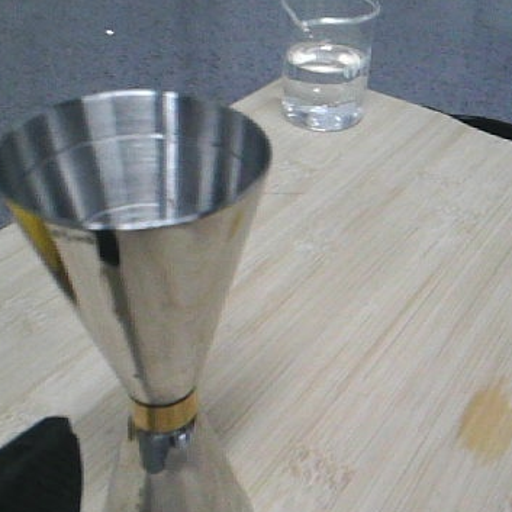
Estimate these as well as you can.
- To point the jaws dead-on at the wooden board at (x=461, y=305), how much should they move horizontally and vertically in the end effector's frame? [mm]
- 46mm to the right, then 39mm down
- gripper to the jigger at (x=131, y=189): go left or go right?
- left
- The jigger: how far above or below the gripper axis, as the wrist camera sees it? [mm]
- 37mm up
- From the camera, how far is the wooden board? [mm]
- 278mm
